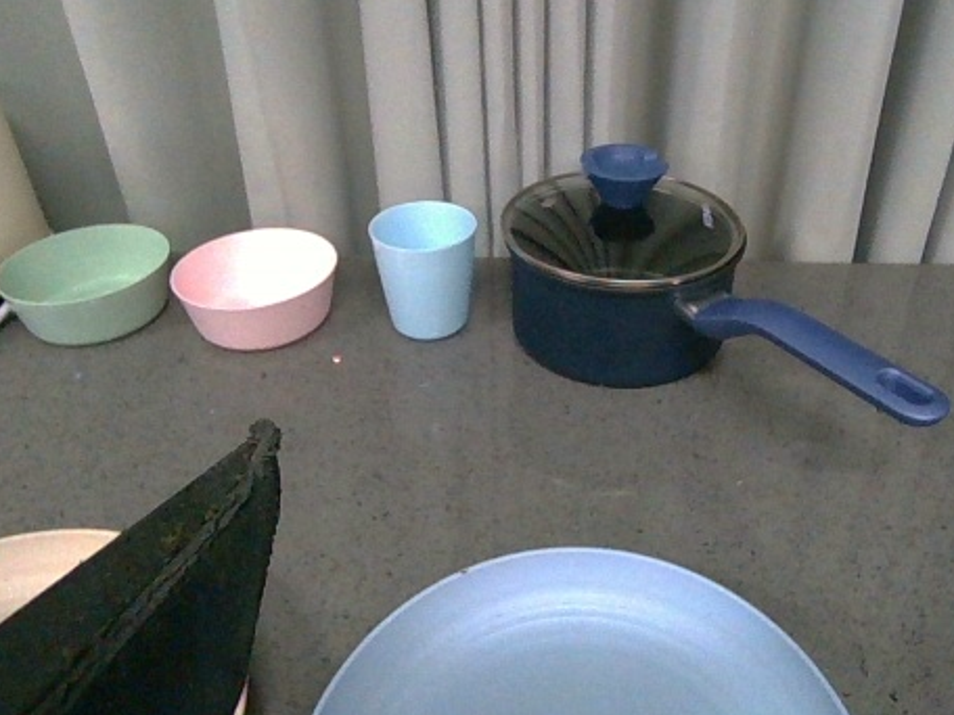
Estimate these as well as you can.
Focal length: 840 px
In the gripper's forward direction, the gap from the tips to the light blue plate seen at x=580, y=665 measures 161 mm.
